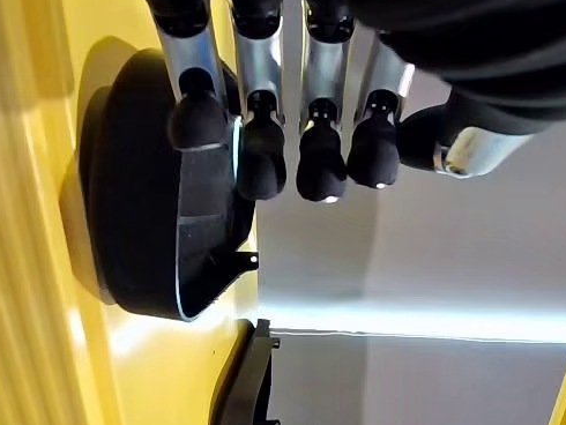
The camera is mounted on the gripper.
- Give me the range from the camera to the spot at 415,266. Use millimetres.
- Close to 950 millimetres.
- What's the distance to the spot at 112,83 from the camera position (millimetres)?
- I'd estimate 184 millimetres.
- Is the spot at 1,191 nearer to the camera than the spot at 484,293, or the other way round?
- Going with the spot at 1,191.
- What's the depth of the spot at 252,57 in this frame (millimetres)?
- 110 millimetres.
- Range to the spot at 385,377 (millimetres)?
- I'd estimate 1022 millimetres.
